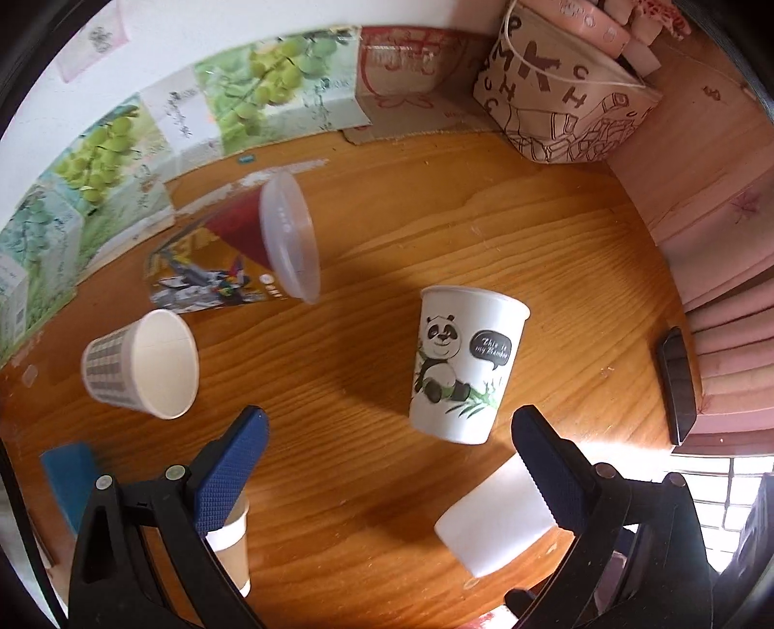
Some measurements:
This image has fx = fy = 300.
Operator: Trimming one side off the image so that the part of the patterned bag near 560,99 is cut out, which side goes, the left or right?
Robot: Right.
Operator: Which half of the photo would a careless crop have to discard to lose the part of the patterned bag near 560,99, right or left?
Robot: Right.
